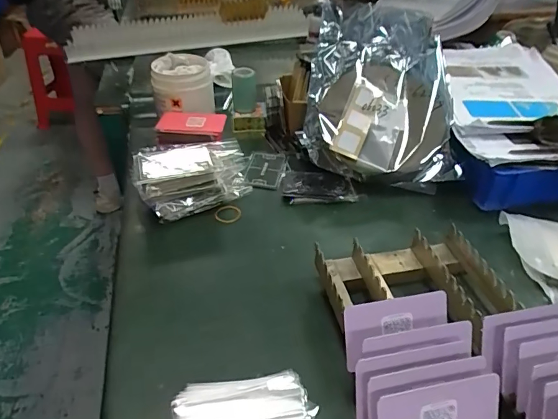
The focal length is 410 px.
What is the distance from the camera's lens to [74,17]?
119.1cm

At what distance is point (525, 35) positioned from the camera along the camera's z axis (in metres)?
0.839

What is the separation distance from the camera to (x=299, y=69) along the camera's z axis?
26.93 inches

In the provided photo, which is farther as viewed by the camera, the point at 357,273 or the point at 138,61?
the point at 138,61

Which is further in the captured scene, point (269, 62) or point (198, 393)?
point (269, 62)

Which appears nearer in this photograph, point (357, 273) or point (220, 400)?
point (220, 400)

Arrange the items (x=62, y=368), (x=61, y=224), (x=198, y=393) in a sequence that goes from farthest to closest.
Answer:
(x=61, y=224) → (x=62, y=368) → (x=198, y=393)

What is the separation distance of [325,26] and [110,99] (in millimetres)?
434

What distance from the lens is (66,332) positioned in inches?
48.47

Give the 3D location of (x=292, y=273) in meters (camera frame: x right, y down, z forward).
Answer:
(0.014, 0.069, 0.445)

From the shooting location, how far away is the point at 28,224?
64.56 inches

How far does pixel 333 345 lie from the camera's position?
390 millimetres

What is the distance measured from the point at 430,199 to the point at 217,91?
1.392 feet

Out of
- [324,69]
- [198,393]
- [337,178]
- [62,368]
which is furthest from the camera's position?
[62,368]

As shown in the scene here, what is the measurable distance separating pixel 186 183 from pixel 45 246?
1.281 metres

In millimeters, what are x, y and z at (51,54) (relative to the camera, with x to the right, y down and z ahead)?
(-1086, -741, 1979)

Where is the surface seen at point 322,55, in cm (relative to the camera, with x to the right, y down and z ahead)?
(6.5, -23.1, 62.1)

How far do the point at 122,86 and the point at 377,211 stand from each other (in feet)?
1.782

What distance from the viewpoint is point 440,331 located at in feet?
0.977

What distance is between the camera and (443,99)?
1.811 feet

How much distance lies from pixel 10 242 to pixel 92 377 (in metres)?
0.696

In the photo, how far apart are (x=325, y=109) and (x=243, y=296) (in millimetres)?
296

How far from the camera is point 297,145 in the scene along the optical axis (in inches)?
25.70
